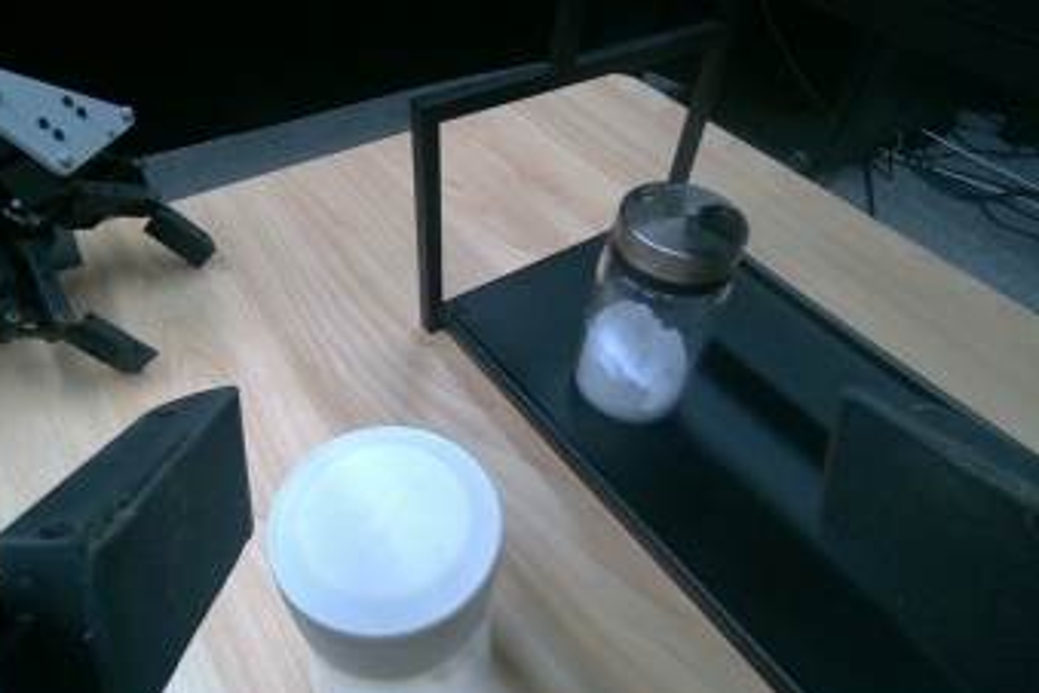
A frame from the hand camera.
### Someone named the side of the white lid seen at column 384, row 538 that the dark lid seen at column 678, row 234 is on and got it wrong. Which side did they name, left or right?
left

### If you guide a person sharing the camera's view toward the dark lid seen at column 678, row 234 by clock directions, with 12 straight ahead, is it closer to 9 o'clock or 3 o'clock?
3 o'clock

